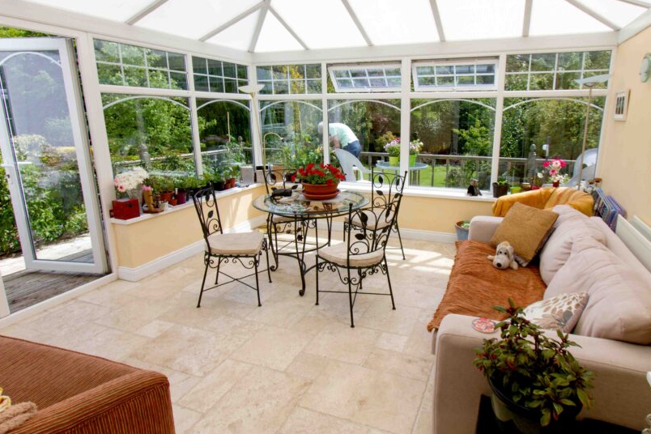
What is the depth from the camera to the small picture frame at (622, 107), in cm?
329.1
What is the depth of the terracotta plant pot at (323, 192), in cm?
342.8
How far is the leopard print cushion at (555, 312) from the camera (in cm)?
178.7
